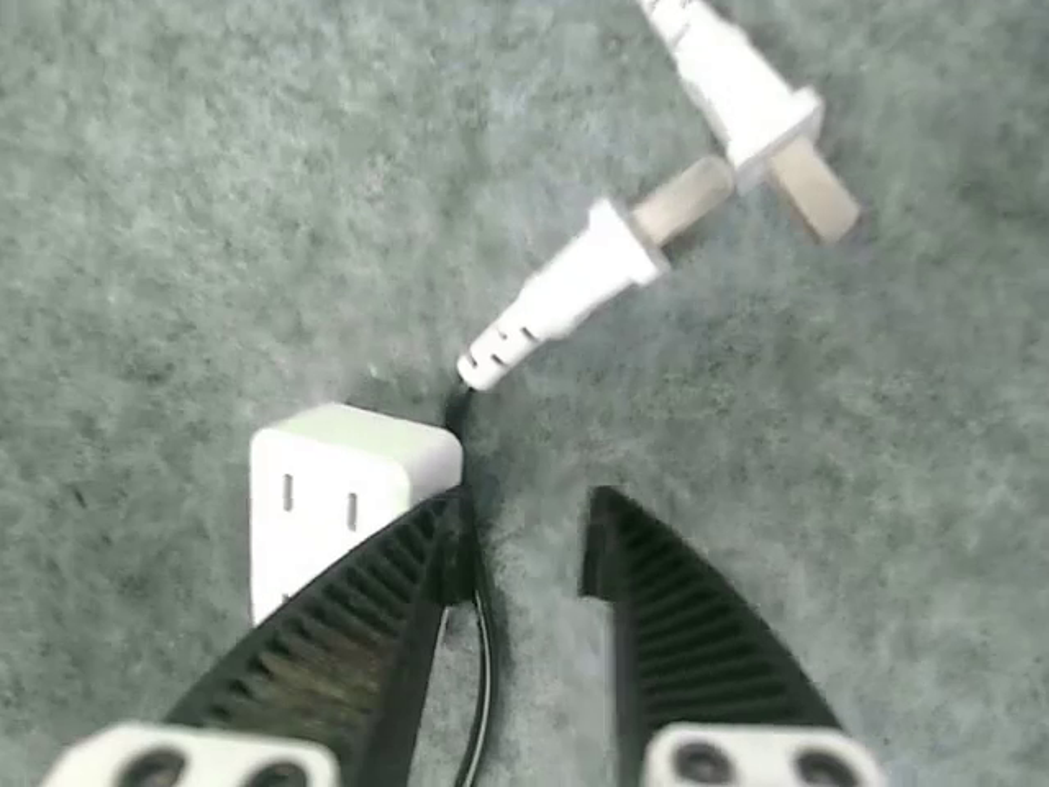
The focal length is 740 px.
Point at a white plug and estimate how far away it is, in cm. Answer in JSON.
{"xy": [336, 471], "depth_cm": 12.4}
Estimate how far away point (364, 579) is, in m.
0.102
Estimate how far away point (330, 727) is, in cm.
7.9
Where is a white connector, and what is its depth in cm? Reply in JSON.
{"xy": [617, 254], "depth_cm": 11.0}
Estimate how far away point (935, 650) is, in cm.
13.3
